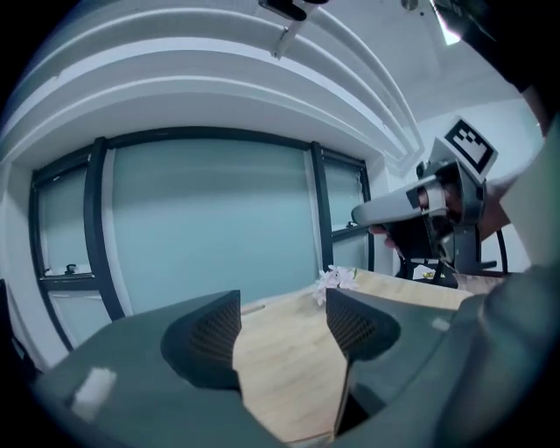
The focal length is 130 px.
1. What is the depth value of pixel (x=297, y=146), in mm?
1042 mm.
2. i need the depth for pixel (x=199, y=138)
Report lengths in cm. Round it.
71 cm.
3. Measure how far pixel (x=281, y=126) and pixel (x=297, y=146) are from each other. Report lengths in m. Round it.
0.27 m.
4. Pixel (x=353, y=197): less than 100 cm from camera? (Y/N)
N.
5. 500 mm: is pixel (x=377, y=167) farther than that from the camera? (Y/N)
Y.
